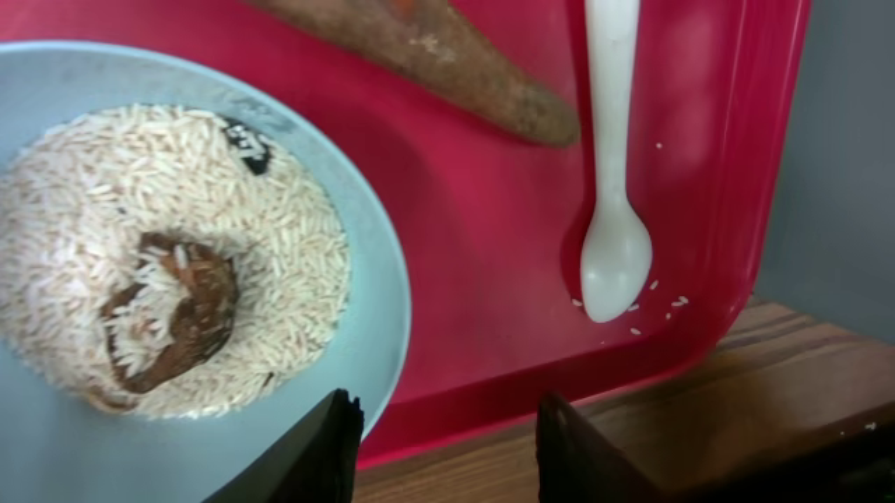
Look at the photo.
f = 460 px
**In standard pixel coordinates, does the white spoon @ (616, 210) have a smaller x-coordinate than the brown stick @ (448, 56)?**
No

**If both were identical tools, which would look smaller to this wrist camera, the white spoon @ (616, 210) or the brown stick @ (448, 56)?**
The white spoon

**If the white spoon @ (616, 210) were mistakenly moved to exactly where the brown stick @ (448, 56) is, would it shift to the left or right?**
Left

